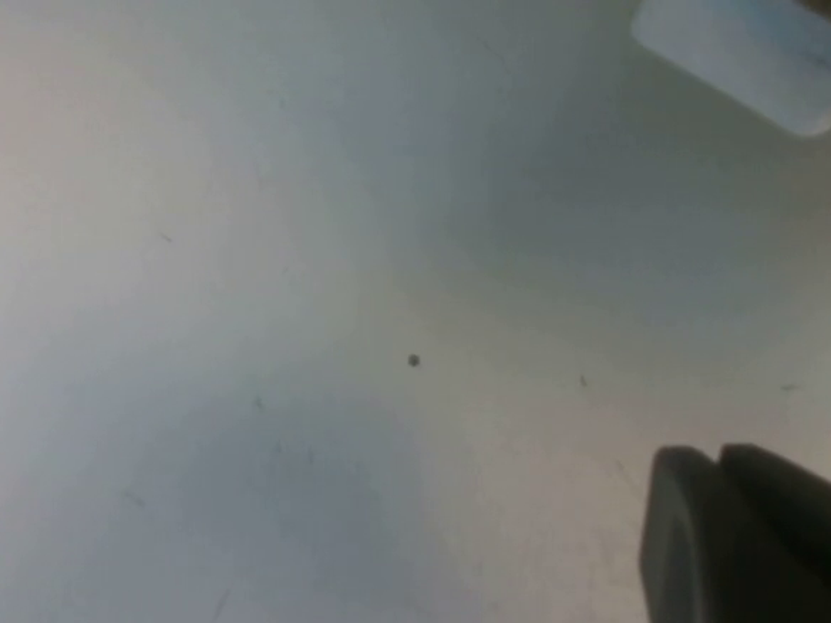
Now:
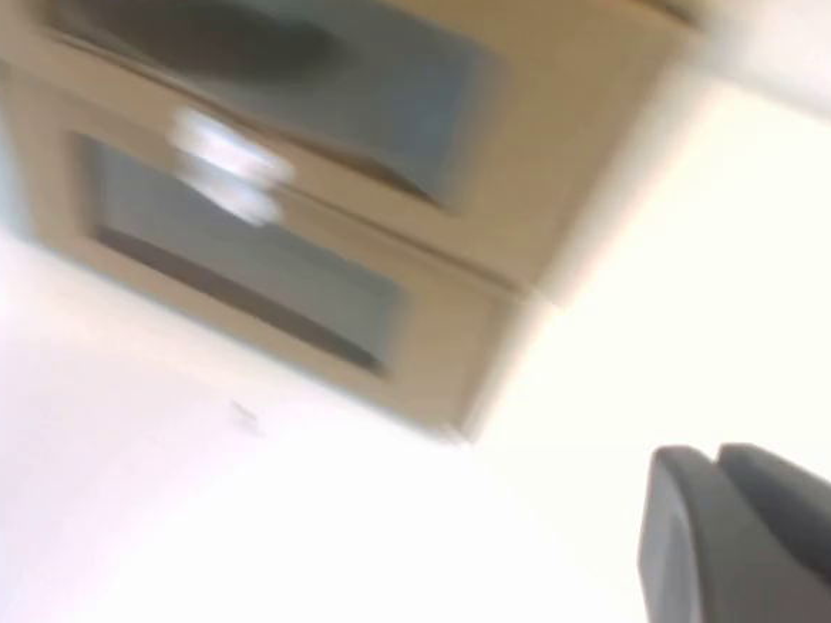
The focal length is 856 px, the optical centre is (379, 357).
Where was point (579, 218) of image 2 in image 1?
out of view
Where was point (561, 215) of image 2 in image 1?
out of view
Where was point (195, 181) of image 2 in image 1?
out of view
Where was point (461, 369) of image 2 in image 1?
out of view
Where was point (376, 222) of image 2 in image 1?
out of view
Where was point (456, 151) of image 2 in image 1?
out of view
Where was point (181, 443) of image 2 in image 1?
out of view
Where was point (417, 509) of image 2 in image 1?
out of view
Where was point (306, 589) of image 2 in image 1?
out of view
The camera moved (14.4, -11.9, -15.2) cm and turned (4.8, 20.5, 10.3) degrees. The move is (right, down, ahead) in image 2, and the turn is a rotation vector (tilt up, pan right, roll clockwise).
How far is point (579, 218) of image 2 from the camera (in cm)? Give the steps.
In image 1: out of view, so can't triangulate
Depth ≈ 30.1 cm
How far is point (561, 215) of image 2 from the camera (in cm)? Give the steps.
In image 1: out of view, so can't triangulate
Depth ≈ 30.2 cm
